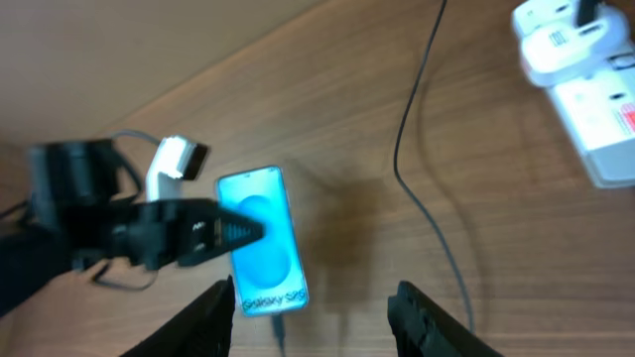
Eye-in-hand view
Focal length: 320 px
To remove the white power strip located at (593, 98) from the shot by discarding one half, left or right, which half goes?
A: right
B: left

A

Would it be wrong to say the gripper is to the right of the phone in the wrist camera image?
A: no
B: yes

A

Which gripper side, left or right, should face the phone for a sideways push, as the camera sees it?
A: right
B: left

B

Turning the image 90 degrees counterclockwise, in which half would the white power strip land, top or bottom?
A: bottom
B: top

B

